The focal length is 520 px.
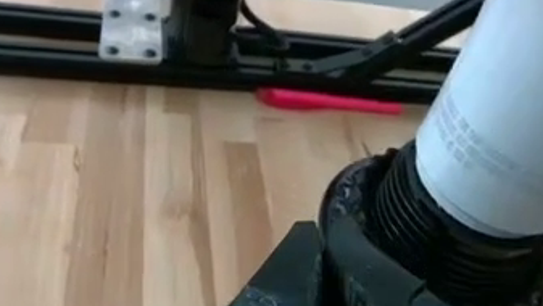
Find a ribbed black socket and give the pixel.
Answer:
(458, 250)

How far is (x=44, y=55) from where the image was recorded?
0.422 meters

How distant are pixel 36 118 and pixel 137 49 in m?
0.101

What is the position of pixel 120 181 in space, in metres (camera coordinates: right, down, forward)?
(-0.108, 0.020, 0.372)

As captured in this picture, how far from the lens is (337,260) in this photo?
0.278 feet

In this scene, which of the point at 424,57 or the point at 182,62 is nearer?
the point at 182,62

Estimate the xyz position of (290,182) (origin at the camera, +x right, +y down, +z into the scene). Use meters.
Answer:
(0.015, 0.023, 0.404)

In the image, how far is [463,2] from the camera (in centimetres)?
43.4

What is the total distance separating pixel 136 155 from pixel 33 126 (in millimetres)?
80

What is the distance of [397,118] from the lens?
48.8 centimetres

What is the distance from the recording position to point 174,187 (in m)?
0.377

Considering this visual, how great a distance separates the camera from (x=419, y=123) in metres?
0.492

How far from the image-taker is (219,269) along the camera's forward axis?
13.31 inches

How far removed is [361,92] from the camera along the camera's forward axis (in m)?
0.488

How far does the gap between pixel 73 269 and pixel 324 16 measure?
1.293ft

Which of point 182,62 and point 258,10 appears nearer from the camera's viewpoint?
point 182,62

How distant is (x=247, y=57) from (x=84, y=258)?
23.8 cm

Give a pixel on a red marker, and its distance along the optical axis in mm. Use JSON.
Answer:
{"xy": [339, 102], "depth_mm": 476}

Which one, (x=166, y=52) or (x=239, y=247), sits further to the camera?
(x=166, y=52)
